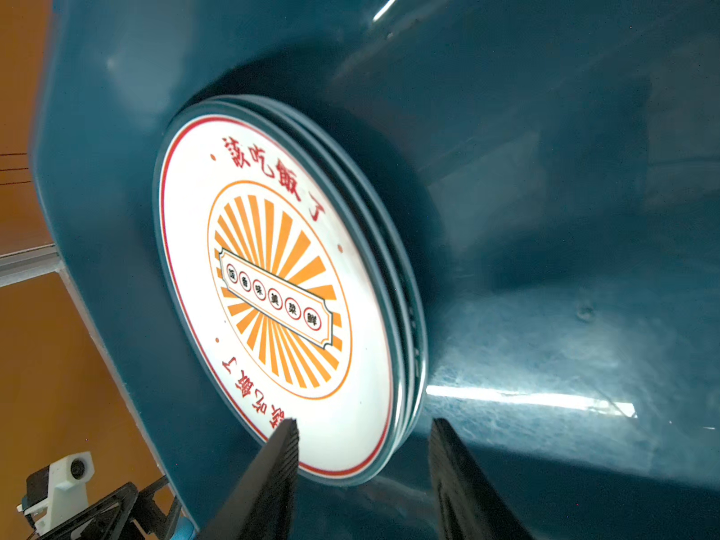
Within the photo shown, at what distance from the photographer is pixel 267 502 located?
69 millimetres

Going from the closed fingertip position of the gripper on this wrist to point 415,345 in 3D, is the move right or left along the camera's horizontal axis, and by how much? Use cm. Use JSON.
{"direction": "right", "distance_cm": 1.9}

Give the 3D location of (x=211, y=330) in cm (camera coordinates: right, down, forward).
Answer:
(-9.7, 3.7, 20.0)

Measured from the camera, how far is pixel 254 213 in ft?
0.46

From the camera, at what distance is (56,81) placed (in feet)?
0.33

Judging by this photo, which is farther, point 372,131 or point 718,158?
point 372,131

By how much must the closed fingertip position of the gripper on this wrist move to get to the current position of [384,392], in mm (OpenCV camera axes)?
(9, -6, 17)

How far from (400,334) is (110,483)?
796 mm

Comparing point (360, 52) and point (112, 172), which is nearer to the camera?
point (360, 52)

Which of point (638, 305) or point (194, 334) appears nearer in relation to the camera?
point (638, 305)

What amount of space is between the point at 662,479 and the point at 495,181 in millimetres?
103

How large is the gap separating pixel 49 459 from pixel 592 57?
86.1 cm

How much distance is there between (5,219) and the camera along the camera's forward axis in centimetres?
42.2

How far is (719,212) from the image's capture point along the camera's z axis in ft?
0.23

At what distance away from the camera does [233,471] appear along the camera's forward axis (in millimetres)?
227

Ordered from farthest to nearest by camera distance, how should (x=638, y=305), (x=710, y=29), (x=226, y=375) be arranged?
(x=226, y=375)
(x=638, y=305)
(x=710, y=29)

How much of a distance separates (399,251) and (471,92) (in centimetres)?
5.0

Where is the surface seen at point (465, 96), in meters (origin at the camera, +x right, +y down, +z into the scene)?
(0.032, -0.050, 0.091)

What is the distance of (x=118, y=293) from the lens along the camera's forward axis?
193 millimetres

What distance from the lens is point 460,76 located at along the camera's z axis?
0.09 m

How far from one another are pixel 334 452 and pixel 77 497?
0.39 meters

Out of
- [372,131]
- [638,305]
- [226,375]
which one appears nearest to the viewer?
[638,305]

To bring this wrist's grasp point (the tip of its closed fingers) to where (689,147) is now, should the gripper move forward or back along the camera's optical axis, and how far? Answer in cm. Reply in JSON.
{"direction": "back", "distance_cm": 2.7}

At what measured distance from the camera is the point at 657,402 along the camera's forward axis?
91mm

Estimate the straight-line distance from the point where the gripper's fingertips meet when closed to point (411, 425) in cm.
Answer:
3.5

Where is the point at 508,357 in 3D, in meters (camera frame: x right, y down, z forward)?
(0.055, 0.030, 0.113)
